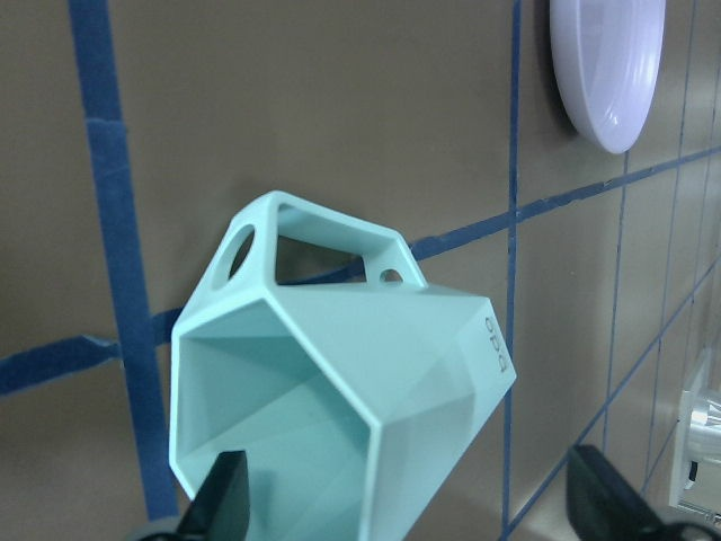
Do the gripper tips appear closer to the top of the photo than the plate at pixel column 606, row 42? no
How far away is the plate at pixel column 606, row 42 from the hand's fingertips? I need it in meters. ~0.384 m
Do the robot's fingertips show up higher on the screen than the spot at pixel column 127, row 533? yes
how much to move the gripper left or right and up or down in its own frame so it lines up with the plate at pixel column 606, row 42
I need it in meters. 0.175 m right / 0.208 m up
